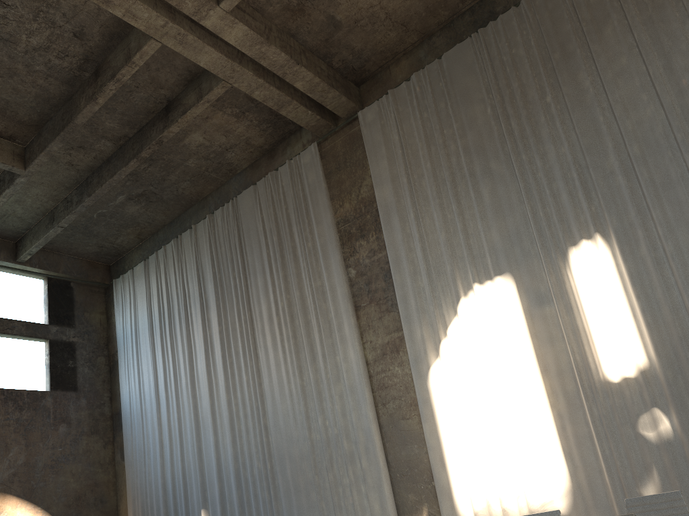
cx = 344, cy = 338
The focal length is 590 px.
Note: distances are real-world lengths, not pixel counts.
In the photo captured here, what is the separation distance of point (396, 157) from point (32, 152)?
7032mm

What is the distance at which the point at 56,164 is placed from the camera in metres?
12.4

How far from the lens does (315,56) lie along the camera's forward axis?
10764 mm

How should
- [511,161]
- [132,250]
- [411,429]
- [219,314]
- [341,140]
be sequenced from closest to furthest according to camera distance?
[511,161]
[411,429]
[341,140]
[219,314]
[132,250]

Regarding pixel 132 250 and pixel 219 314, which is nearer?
pixel 219 314

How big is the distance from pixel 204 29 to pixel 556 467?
866cm

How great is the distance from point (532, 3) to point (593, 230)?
13.1ft

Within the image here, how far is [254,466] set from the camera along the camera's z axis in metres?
12.0

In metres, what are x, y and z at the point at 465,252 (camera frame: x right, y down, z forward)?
(1.96, -1.38, 9.52)

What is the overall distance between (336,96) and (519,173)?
400 centimetres

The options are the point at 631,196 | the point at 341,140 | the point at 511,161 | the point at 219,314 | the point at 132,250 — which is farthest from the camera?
the point at 132,250

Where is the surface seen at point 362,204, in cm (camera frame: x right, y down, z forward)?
(34, -255, 1131)

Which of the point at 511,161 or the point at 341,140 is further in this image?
the point at 341,140

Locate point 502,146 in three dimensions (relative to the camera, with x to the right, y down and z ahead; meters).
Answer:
(2.51, -3.05, 9.42)

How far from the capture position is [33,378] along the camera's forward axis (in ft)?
127

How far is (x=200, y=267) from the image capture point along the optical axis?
14.0 metres

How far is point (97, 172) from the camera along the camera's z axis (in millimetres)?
12708

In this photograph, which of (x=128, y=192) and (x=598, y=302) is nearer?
(x=598, y=302)

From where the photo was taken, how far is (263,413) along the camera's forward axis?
11986 mm

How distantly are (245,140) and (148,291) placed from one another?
4913 mm

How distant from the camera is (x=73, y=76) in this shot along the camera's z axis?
10.3 meters

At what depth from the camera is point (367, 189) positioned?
1129 cm

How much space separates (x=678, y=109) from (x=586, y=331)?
318cm
